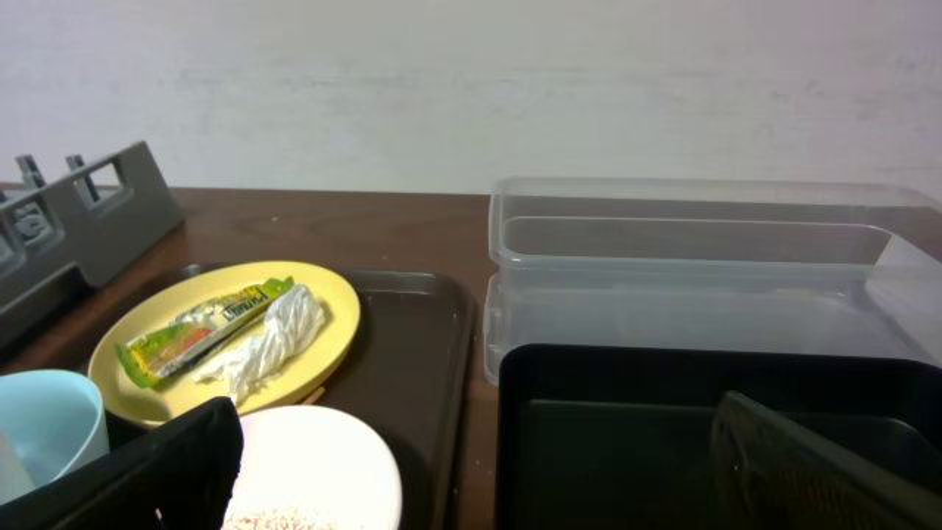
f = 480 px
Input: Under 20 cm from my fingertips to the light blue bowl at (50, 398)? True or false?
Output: False
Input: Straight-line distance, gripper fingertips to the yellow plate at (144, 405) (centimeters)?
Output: About 30.4 cm
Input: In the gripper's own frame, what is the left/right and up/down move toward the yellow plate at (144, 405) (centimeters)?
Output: Left by 21.0 cm and down by 14.1 cm
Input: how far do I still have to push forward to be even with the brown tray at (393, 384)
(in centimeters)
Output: About 19.4 cm
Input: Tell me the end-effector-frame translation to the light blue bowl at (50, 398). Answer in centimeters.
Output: Left by 24.3 cm, down by 11.5 cm and forward by 14.4 cm
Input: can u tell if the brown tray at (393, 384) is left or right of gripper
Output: Left
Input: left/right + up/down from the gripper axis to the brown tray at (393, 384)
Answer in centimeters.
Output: Left by 5.2 cm and down by 14.4 cm
